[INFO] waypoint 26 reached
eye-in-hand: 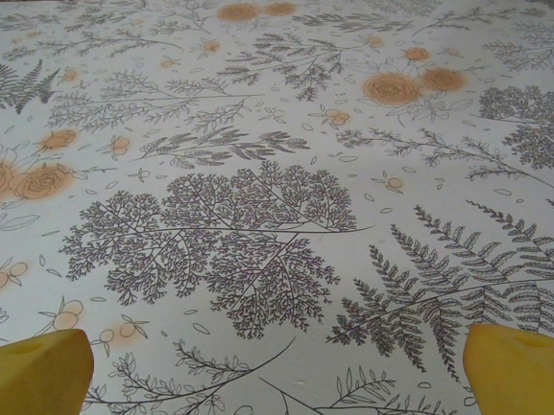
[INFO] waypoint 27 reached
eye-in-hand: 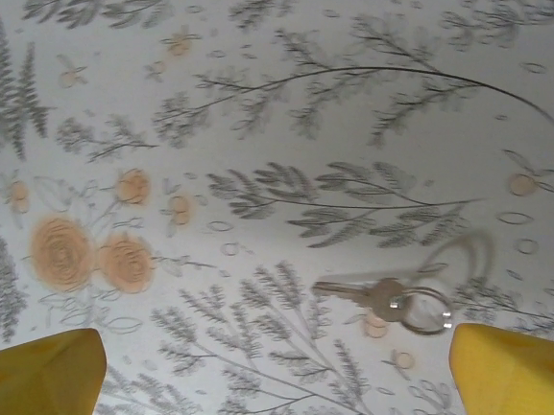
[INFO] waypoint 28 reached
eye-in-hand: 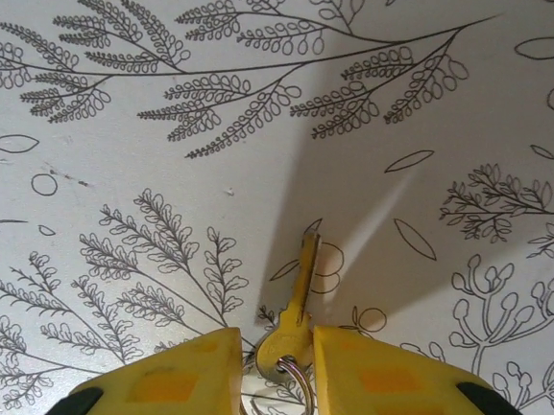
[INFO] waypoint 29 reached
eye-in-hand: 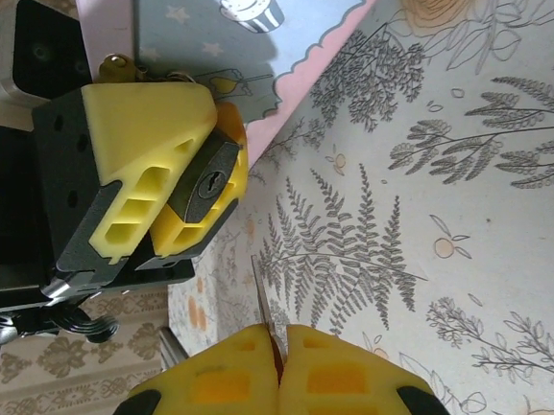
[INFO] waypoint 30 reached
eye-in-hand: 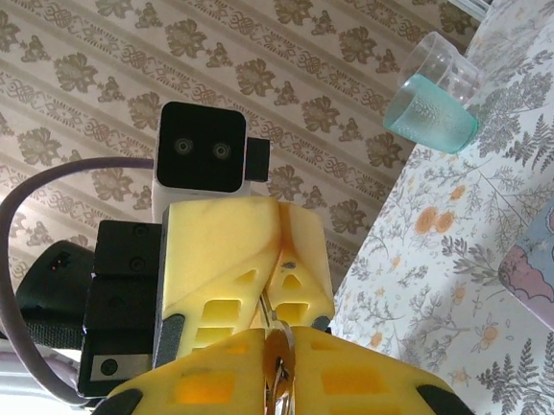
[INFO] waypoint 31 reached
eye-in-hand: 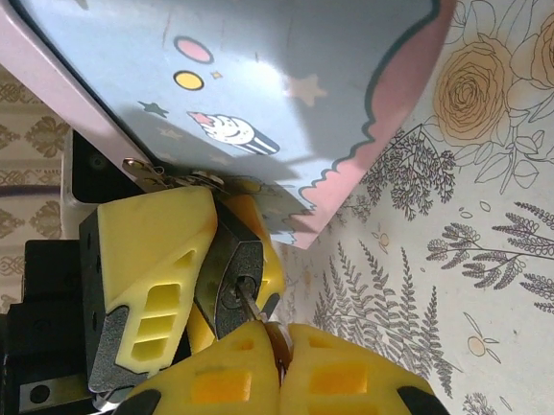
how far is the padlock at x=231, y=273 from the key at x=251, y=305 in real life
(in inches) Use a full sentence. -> The estimated distance from the padlock at x=231, y=273 to the key at x=251, y=305 is 0.4 inches.
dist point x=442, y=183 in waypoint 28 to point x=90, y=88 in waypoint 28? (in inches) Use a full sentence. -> Measured in 3D, the distance from point x=442, y=183 in waypoint 28 to point x=90, y=88 in waypoint 28 is 3.2 inches.
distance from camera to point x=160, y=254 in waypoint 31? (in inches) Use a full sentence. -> Point x=160, y=254 in waypoint 31 lies at roughly 3.9 inches from the camera.
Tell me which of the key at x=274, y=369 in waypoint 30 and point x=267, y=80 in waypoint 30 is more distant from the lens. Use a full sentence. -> Comparing how far the key at x=274, y=369 in waypoint 30 and point x=267, y=80 in waypoint 30 are from the camera, the farther is point x=267, y=80 in waypoint 30.
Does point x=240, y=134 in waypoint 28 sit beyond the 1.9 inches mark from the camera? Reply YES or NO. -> YES
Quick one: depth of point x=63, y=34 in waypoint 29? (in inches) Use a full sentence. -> Point x=63, y=34 in waypoint 29 appears at a camera distance of 6.5 inches.
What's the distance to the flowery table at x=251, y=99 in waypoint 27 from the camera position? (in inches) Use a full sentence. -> From the lens, the flowery table at x=251, y=99 in waypoint 27 is about 6.3 inches away.
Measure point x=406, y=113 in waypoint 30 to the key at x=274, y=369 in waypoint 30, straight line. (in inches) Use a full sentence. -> Between point x=406, y=113 in waypoint 30 and the key at x=274, y=369 in waypoint 30, the distance is 16.8 inches.
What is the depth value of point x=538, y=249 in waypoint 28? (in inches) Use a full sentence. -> Point x=538, y=249 in waypoint 28 lies at roughly 3.4 inches from the camera.
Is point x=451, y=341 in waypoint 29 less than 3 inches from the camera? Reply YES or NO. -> NO
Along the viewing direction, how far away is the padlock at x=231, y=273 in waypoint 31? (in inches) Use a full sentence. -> From where the picture was taken, the padlock at x=231, y=273 in waypoint 31 is about 4.1 inches away.
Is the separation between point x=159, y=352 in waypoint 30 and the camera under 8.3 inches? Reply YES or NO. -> YES
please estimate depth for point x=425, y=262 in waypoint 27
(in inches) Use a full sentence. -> The z-distance from the camera to point x=425, y=262 in waypoint 27 is 5.8 inches.
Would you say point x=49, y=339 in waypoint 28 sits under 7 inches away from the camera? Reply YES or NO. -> YES
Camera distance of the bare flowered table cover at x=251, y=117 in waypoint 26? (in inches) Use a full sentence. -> The bare flowered table cover at x=251, y=117 in waypoint 26 is at a depth of 10.2 inches.
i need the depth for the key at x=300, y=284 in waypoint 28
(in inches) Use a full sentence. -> Measured from the camera, the key at x=300, y=284 in waypoint 28 is 3.6 inches away.
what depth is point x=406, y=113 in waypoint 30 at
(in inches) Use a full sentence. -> Along the camera's viewing axis, point x=406, y=113 in waypoint 30 is 17.7 inches out.
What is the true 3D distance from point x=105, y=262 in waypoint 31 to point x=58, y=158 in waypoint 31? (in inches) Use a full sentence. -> Point x=105, y=262 in waypoint 31 and point x=58, y=158 in waypoint 31 sit about 24.4 inches from each other.
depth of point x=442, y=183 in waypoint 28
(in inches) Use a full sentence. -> The camera sees point x=442, y=183 in waypoint 28 at a depth of 3.3 inches.
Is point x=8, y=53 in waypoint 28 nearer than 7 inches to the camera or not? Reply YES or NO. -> YES
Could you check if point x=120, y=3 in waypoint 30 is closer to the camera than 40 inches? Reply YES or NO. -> YES
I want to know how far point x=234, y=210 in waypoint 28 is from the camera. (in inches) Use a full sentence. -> The range from the camera to point x=234, y=210 in waypoint 28 is 3.5 inches.
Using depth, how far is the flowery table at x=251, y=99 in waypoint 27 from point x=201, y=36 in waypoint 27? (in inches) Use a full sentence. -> The actual distance between the flowery table at x=251, y=99 in waypoint 27 and point x=201, y=36 in waypoint 27 is close to 1.5 inches.
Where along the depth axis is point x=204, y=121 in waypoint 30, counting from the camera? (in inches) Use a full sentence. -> From the look of it, point x=204, y=121 in waypoint 30 is 7.0 inches from the camera.
